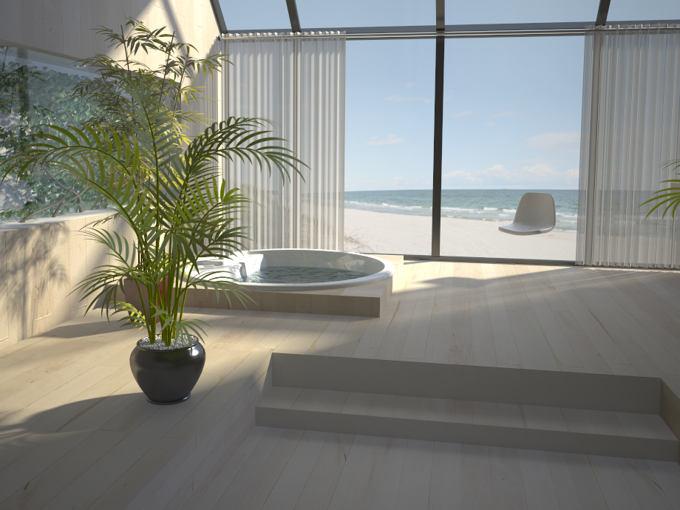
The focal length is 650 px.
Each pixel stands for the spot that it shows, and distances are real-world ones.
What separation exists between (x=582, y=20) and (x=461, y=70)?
2947mm

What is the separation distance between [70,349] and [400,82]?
13.6m

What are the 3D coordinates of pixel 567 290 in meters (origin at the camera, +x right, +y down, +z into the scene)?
(1.68, 0.26, 4.86)

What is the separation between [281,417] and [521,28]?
420 cm

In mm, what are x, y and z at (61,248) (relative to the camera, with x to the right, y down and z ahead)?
(-1628, -39, 3846)

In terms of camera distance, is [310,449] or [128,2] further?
[128,2]

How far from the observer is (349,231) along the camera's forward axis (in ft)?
53.5

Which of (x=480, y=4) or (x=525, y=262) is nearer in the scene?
(x=525, y=262)

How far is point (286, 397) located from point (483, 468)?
0.99m

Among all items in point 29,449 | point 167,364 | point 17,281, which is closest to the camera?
point 29,449

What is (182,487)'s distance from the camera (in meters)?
2.31

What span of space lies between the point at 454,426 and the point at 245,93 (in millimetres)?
4150

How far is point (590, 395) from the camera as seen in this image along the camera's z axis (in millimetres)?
3079

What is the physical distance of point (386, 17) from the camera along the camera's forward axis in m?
15.5

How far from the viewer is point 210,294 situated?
13.9ft

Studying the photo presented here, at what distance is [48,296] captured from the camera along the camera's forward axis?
375cm

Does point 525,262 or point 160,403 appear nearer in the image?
point 160,403

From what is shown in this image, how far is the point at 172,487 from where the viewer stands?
2.23m

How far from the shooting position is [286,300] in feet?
13.6

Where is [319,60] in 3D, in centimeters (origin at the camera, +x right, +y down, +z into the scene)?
(-19, -178, 591)

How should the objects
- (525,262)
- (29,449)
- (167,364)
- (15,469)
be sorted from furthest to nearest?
(525,262) > (167,364) > (29,449) > (15,469)

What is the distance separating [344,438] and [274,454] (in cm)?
33

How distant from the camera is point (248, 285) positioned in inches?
165
